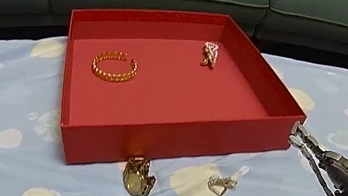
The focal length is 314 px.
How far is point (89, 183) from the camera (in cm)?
27.2
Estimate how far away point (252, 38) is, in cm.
108.7
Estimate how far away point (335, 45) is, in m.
1.046
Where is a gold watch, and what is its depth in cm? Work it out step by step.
Position in the image: (139, 178)
Edges: (122, 177), (154, 177)
Apparent size = 154 - 122 = 32 px
True size: about 2.8 cm
Depth = focal length * true size / apparent size = 314 * 2.8 / 32 = 27.5 cm
